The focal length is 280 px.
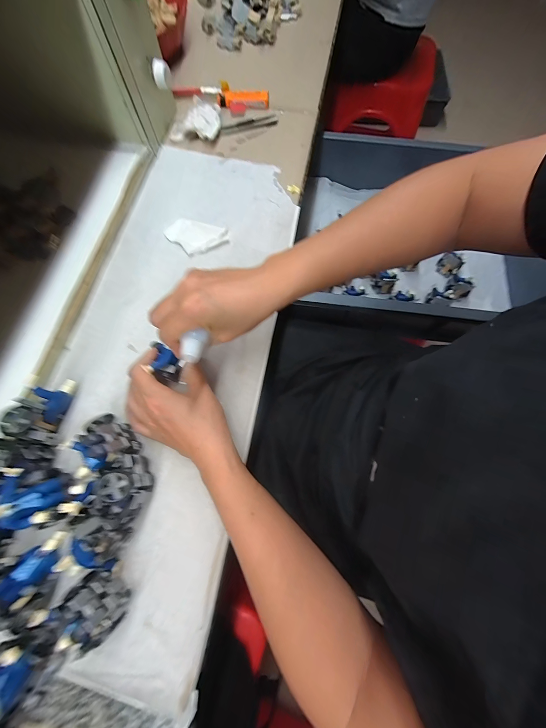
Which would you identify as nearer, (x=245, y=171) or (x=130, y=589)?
(x=130, y=589)

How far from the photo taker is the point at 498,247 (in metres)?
0.244

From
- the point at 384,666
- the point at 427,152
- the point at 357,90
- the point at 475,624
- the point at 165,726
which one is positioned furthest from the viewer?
the point at 357,90

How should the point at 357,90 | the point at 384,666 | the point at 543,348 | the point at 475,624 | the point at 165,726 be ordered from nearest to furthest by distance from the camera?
the point at 475,624 < the point at 543,348 < the point at 384,666 < the point at 165,726 < the point at 357,90

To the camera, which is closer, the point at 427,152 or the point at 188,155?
the point at 188,155

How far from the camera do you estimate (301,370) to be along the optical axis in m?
0.425

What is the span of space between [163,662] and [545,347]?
0.366 m

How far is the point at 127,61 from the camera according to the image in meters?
0.318

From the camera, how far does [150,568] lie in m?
0.256

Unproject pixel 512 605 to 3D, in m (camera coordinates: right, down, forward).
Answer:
(0.107, 0.107, 0.123)

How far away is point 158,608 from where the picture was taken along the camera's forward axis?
246 mm

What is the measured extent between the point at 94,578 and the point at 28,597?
47 millimetres

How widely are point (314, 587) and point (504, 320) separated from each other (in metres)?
0.239

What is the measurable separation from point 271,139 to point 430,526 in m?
0.509

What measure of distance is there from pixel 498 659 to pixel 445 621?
0.023 meters

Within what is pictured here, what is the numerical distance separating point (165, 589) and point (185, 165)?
51.5cm

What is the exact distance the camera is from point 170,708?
220 millimetres

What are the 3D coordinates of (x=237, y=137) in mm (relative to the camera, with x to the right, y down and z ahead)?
(-54, -343, 419)

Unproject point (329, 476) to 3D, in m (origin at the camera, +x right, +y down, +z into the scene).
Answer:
(0.064, 0.128, 0.313)

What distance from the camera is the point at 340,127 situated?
106.2cm

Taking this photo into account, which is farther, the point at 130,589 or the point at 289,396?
the point at 289,396

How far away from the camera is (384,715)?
0.165 m

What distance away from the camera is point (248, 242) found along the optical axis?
0.361 m
